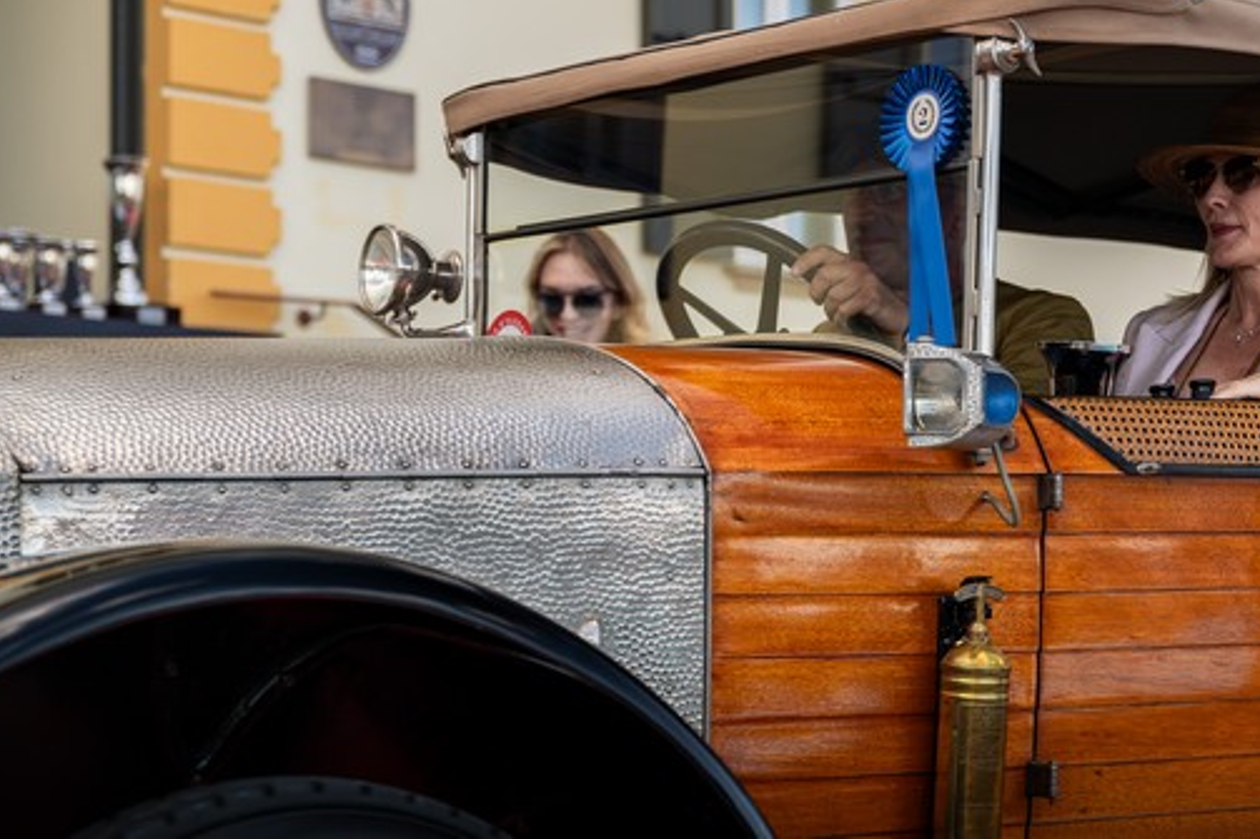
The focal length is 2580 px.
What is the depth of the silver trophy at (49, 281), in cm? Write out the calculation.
Edges: (51, 238), (50, 314)
Real size ≈ 22.7 cm
Size in the image = √((51 − 50)² + (314 − 238)²) = 76 px
Depth = focal length × real size / size in the image = 2580 × 22.7 / 76 = 770.6 cm
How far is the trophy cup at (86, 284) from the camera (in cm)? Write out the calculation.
Edges: (89, 240), (82, 317)
Real size ≈ 23.6 cm
Size in the image = √((89 − 82)² + (317 − 240)²) = 77 px
Depth = focal length × real size / size in the image = 2580 × 23.6 / 77 = 790.8 cm
